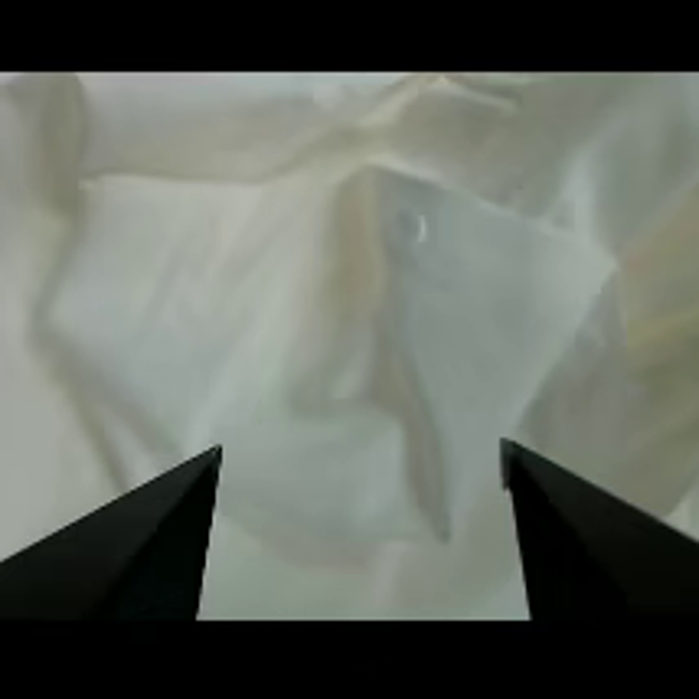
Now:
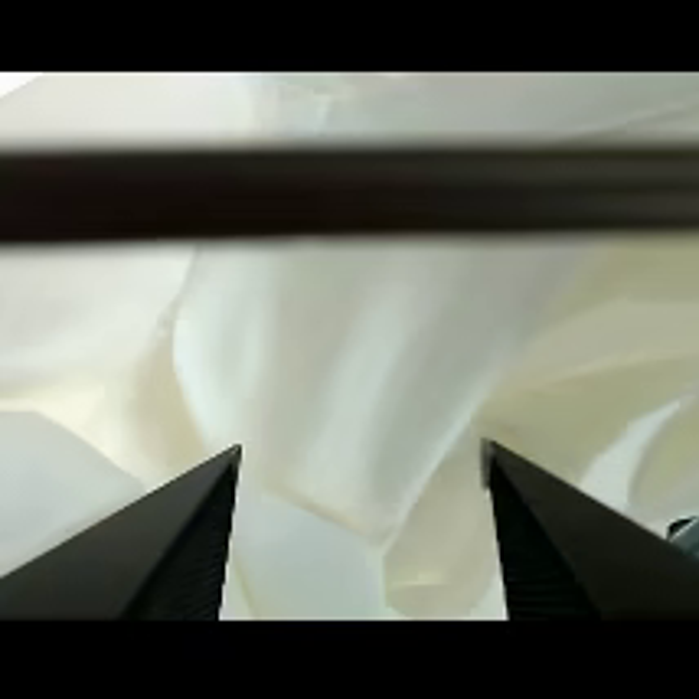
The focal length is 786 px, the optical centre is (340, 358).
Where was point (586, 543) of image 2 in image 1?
on the gripper
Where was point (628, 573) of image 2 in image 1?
on the gripper
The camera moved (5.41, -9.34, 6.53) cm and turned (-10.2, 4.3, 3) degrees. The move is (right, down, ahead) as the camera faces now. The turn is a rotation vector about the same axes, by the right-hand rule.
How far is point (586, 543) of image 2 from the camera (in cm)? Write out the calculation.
In image 1: it moves with the camera, so can't triangulate
Estimated depth ≈ 8.2 cm
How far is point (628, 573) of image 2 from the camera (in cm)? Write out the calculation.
In image 1: it moves with the camera, so can't triangulate
Estimated depth ≈ 7.5 cm
